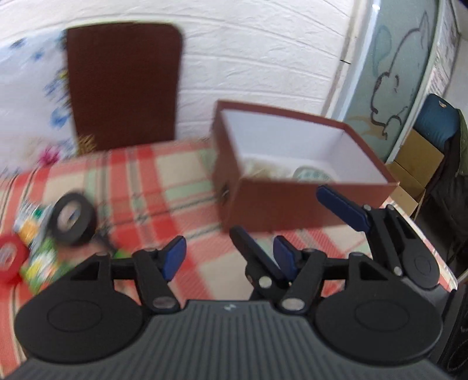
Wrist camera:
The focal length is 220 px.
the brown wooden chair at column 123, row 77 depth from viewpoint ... 30.9 centimetres.
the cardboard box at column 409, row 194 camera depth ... 111.1 centimetres.
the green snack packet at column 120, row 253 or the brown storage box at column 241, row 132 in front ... The green snack packet.
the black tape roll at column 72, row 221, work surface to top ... 3.2 centimetres.
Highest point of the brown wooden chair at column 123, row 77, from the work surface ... 22.0 centimetres.
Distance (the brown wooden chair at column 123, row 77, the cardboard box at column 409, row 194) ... 165.0 centimetres.
